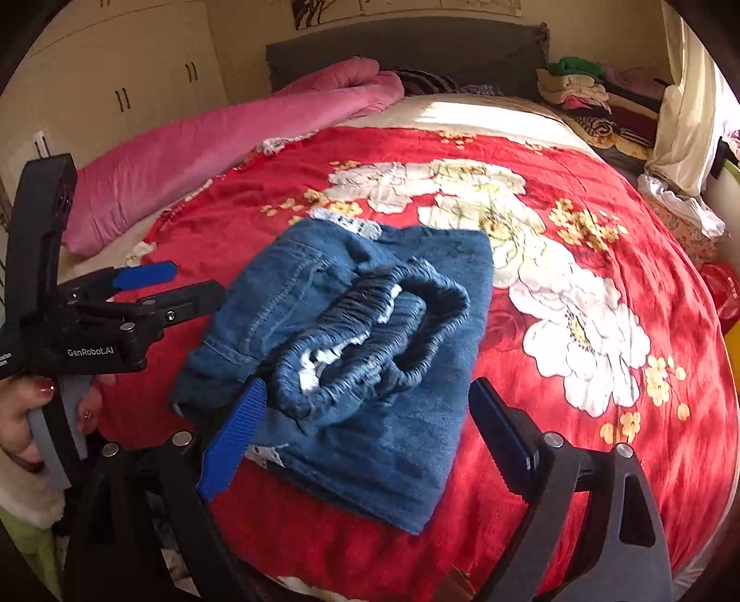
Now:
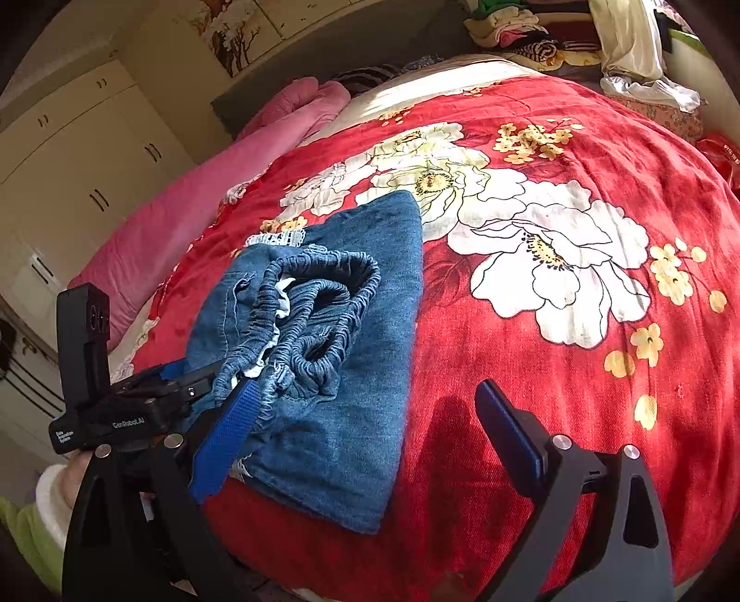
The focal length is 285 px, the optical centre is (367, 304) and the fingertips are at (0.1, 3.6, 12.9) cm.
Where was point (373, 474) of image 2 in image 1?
[432, 484]
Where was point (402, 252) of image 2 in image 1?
[476, 291]
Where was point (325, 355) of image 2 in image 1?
[416, 367]
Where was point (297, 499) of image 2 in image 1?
[348, 498]
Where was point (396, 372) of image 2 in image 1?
[461, 398]
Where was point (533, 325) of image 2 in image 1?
[561, 388]
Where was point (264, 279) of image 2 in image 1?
[372, 278]
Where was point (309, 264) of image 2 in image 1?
[424, 282]
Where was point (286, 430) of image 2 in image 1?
[333, 426]
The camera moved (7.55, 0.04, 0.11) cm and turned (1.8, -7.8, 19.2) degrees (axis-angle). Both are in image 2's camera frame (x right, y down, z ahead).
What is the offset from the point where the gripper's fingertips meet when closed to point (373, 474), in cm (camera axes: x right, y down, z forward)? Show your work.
Match in image 1: (432, 484)
Lens distortion: too large to triangulate
Depth ≈ 11.4 cm
Right of the camera ≈ 0.3 cm
Down from the camera ≈ 7.8 cm
Offset = (right, down, depth) - fingertips = (0.3, 7.8, 11.4) - (0.1, 3.6, 12.9) = (0.2, 4.2, -1.5) cm
If I closed now, would that point be between the fingertips? no
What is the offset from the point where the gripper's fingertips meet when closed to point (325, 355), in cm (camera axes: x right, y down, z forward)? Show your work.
Match in image 1: (416, 367)
Lens distortion: small
With the camera's turn undone = (416, 367) rotated by (-1.8, 7.8, -19.2) degrees = (478, 352)
Parallax in x = 478 - 325 = 153 px
Pixels from centre = 478 - 367 = 111 px
Depth = (focal length * move right - pixels from centre * move ahead) / parallax = (285 * 7.55 - 111 * 0.11) / 153 = (2151.75 - 12.21) / 153 = 2139.54 / 153 = 14.0 cm
Right of the camera = (x - centre x) * depth / focal length = (325 - 367) * 14.0 / 285 = -2.1 cm
Down from the camera = (y - centre y) * depth / focal length = (355 - 304) * 14.0 / 285 = 2.5 cm
Offset = (right, down, depth) - fingertips = (-2.1, 2.5, 14.0) - (0.1, 3.6, 12.9) = (-2.2, -1.1, 1.1) cm
If I closed now, would that point be between the fingertips? maybe
